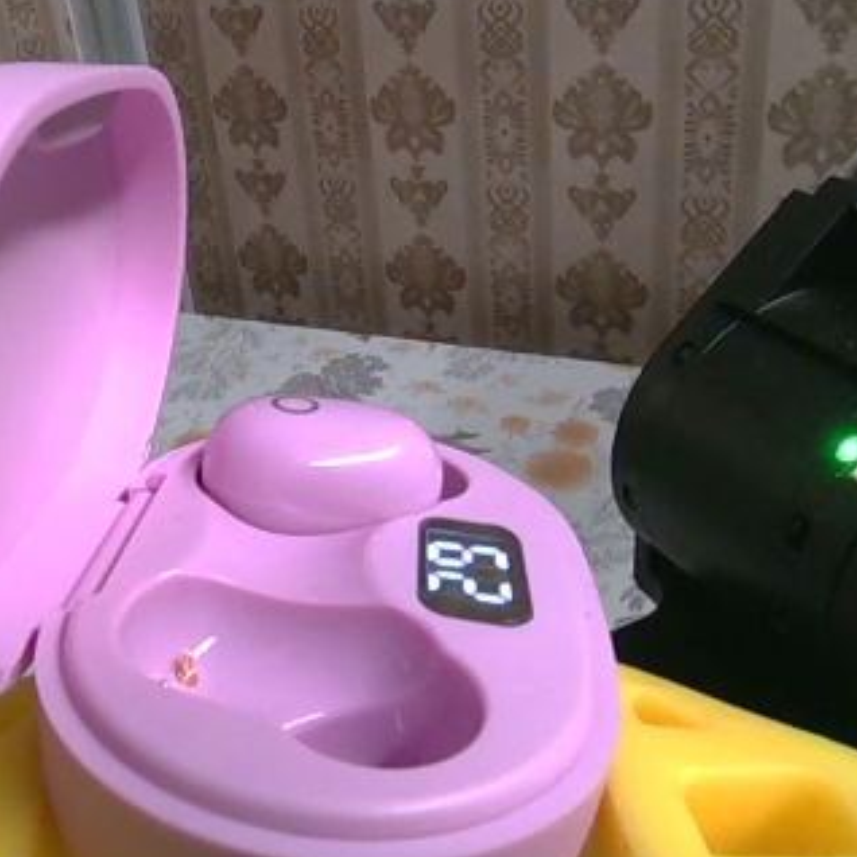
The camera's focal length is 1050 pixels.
Someone behind the camera is looking at the display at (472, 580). Which way should they turn their head to see the pink earbud at (287, 464), right or left? Answer: left
If the pink earbud at (287, 464) got shoved away from the display, would it move to the right from the camera's view? Answer: no
